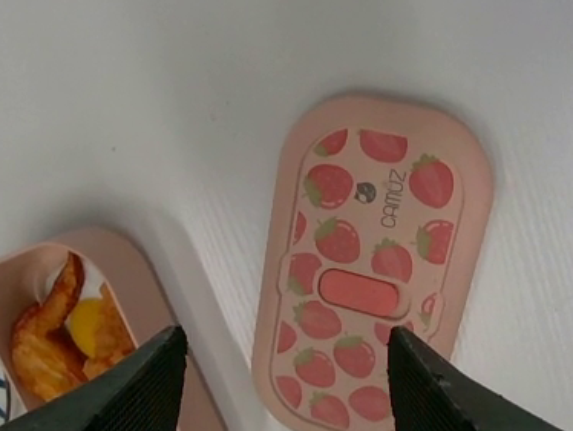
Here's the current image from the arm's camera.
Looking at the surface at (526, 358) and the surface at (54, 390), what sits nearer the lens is the surface at (526, 358).
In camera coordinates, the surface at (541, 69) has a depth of 256 mm.
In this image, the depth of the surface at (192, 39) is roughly 306 mm.
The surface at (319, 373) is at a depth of 321 mm.
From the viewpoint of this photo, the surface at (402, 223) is 286 mm away.
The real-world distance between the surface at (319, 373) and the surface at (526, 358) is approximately 106 mm.
